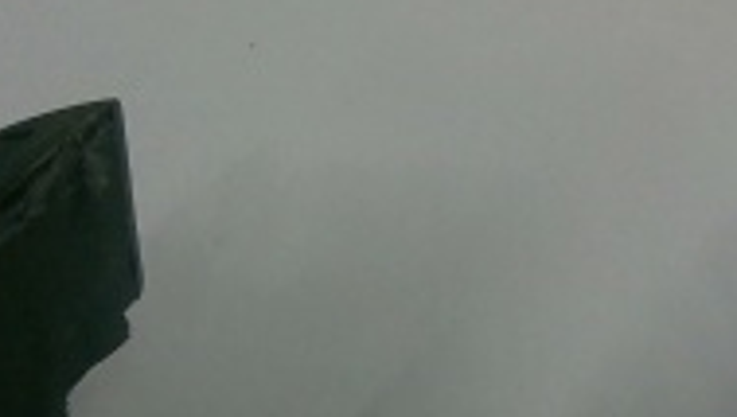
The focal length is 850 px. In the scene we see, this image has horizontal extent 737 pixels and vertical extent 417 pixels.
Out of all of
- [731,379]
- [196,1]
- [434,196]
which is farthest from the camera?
[196,1]

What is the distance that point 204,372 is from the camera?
138mm

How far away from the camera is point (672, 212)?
0.494ft

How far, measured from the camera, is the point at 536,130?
16.1cm

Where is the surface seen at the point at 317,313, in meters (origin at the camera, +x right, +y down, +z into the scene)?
(-0.008, 0.017, 0.142)

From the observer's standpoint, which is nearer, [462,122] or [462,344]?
[462,344]

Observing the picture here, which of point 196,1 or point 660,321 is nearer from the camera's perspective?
point 660,321

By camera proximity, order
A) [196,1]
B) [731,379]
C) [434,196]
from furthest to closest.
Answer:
[196,1]
[434,196]
[731,379]

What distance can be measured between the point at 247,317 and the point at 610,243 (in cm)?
6.3

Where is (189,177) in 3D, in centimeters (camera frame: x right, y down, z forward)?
(-3.2, -0.6, 15.8)

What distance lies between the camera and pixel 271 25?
17.8 centimetres

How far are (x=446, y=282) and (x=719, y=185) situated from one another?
5.6 centimetres

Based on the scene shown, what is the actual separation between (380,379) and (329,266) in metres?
0.022

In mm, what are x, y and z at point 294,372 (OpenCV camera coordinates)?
(-11, 25, 137)

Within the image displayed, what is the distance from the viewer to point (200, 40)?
177mm

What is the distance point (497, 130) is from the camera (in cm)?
16.1

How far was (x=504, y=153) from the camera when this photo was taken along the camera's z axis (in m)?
0.158

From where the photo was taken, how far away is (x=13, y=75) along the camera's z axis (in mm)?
172

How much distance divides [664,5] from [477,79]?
0.049m

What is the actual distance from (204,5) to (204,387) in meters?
0.084

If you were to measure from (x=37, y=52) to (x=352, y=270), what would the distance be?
0.267 feet

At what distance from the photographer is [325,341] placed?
0.459 ft
